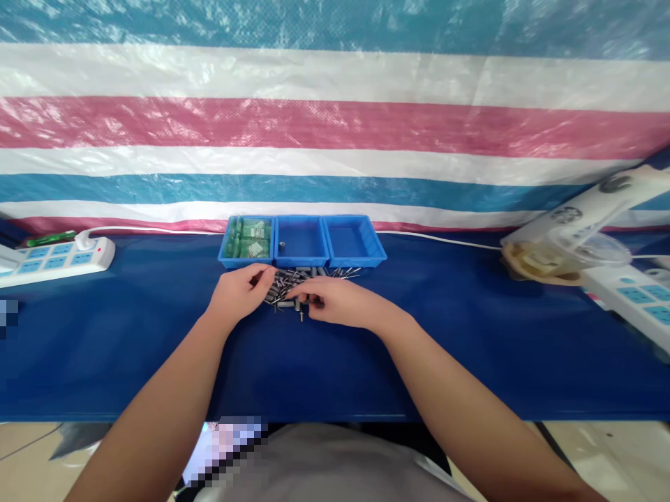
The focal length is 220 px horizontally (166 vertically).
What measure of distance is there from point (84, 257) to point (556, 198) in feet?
2.93

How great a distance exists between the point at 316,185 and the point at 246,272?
246mm

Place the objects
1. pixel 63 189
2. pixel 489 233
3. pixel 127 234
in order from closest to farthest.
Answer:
pixel 63 189, pixel 127 234, pixel 489 233

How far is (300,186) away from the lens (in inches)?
15.84

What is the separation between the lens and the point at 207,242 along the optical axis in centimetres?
45.1

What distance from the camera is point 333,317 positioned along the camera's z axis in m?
0.31

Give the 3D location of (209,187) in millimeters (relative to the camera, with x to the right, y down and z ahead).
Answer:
(-225, -154, 356)

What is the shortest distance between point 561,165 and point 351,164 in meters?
0.32

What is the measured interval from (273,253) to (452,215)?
37.6cm

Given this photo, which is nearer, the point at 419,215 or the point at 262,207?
the point at 262,207

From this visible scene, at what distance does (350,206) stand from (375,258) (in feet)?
0.53

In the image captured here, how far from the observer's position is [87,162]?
25.2 centimetres

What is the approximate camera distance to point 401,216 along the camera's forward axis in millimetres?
518

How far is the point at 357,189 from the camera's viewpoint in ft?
1.41

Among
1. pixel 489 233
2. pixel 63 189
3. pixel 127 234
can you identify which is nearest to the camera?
pixel 63 189

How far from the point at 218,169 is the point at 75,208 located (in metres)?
0.32

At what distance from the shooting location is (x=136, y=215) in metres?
0.36

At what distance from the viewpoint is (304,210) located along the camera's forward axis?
1.518 ft

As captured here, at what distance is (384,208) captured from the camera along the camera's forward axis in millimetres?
499

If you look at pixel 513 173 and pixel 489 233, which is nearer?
pixel 513 173

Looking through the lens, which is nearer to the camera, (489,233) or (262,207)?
(262,207)

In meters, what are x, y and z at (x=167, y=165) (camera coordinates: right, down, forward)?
(-0.267, -0.185, 0.298)

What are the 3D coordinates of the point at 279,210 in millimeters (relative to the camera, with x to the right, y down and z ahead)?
(-117, -113, 447)
